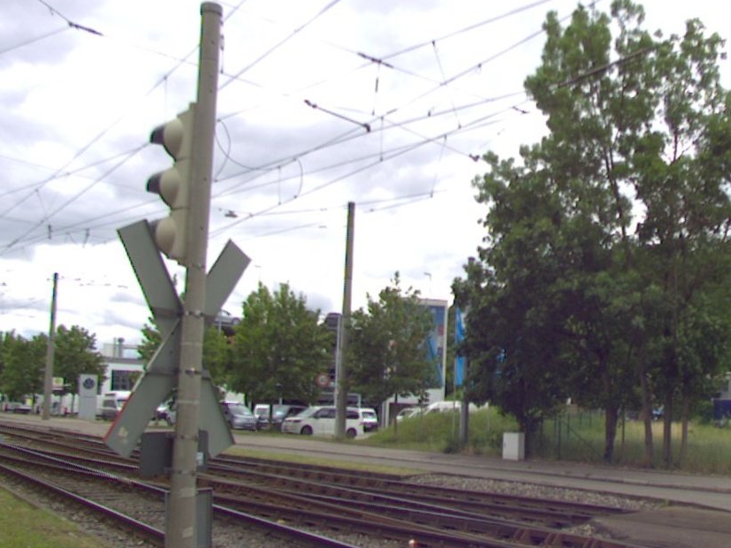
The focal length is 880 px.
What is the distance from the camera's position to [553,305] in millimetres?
27822

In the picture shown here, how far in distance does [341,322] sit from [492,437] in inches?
414

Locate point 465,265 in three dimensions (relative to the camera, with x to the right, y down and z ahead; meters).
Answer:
(3.42, -0.28, 29.71)

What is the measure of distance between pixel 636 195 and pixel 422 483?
1150cm

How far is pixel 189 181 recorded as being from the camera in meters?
5.02

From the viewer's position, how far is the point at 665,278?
2779 cm

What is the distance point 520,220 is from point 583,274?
2.48 metres

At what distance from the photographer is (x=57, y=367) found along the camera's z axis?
259 feet

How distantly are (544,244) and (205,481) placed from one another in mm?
11921

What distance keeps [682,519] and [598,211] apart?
1811 cm

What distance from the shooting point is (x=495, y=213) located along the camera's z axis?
1105 inches

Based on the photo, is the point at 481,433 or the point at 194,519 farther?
the point at 481,433

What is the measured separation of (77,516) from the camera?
12315 millimetres

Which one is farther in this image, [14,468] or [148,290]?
[14,468]

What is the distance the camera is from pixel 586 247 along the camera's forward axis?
27.4 m

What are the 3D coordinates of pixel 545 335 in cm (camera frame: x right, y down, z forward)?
(593, 193, 2843)

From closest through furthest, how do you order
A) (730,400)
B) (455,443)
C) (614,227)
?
(614,227)
(455,443)
(730,400)

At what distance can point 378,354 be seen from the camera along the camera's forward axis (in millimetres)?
40216

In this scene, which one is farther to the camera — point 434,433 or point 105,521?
point 434,433

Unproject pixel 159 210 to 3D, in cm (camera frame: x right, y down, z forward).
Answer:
(-111, -33, 512)

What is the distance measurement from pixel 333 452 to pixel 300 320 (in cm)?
1628

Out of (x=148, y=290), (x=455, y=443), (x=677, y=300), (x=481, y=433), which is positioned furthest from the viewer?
(x=481, y=433)

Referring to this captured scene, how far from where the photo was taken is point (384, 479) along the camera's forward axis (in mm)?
19704
